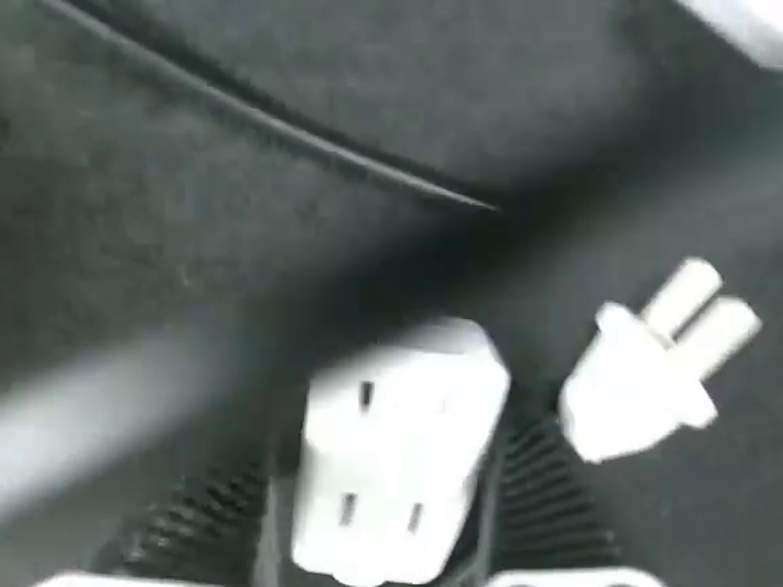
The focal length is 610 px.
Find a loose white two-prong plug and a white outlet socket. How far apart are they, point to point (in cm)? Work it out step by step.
Loose white two-prong plug: pixel (645, 378), depth ≈ 11.4 cm
White outlet socket: pixel (399, 433), depth ≈ 10.9 cm
Offset across the image ≈ 4.7 cm
Depth offset = 11.4 - 10.9 = 0.5 cm
Total distance = √(offset across the image² + depth offset²) = √(4.7² + 0.5²) = 4.7 cm
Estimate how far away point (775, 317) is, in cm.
10.7
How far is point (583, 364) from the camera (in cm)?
11.4
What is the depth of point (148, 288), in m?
0.106
